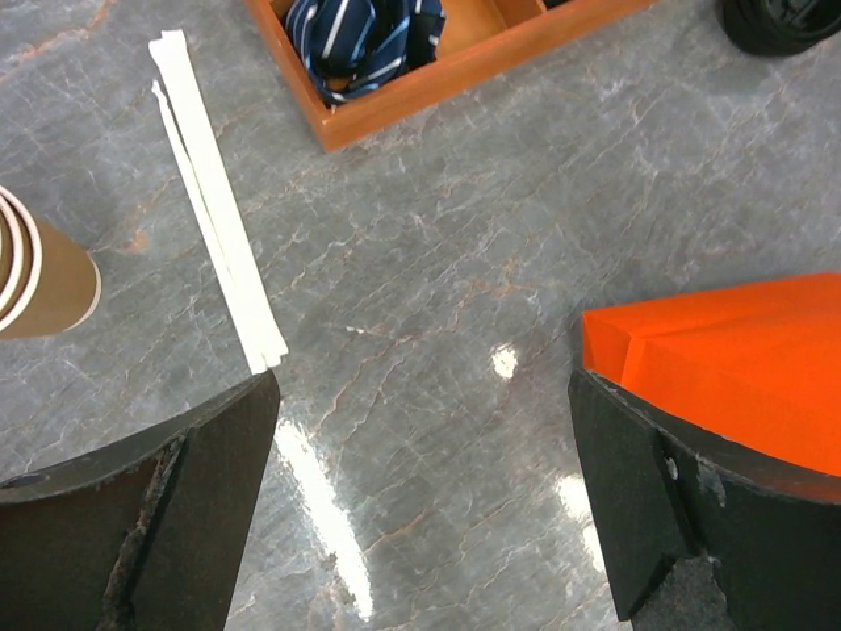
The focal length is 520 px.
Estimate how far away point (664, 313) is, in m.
0.330
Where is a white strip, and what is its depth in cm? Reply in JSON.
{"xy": [171, 55], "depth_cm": 35.7}
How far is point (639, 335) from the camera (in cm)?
28.7
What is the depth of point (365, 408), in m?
0.356
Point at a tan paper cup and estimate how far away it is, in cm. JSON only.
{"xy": [59, 299], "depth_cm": 28.4}
